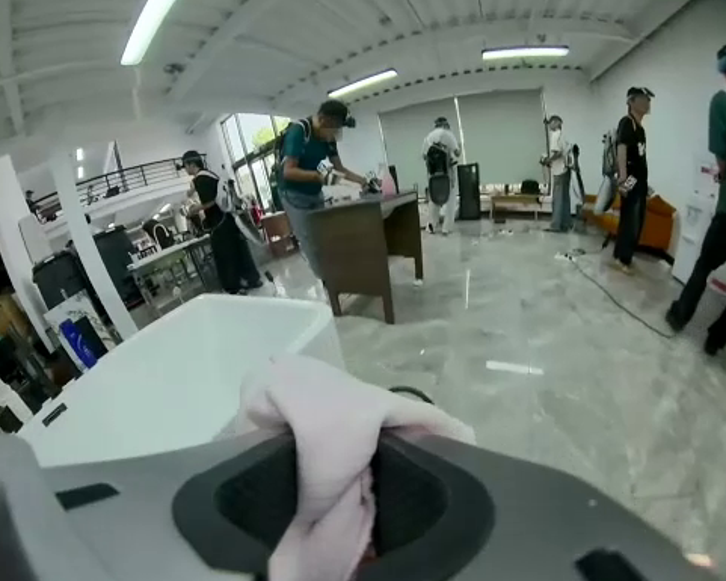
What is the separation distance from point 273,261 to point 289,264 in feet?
1.920

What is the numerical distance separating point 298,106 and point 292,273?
3626 millimetres

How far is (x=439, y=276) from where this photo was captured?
80.25 inches

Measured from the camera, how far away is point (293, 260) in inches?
141.82

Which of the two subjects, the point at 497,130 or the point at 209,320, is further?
the point at 497,130

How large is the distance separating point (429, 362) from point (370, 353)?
32.0cm

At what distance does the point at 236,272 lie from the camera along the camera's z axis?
241.2cm

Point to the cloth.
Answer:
[325, 426]

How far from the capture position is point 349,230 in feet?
4.144

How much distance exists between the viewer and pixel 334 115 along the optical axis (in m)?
1.478

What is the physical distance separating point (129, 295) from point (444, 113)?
6.273m

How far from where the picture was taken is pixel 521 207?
3.945 meters

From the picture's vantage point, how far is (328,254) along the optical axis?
4.557 ft

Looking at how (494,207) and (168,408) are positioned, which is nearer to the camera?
(168,408)

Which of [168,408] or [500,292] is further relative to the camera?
[500,292]

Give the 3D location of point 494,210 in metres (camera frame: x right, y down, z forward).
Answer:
(2.626, -1.616, 4.225)

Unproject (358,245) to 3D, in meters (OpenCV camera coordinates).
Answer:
(-0.024, -0.257, 1.285)

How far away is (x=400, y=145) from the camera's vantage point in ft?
15.493
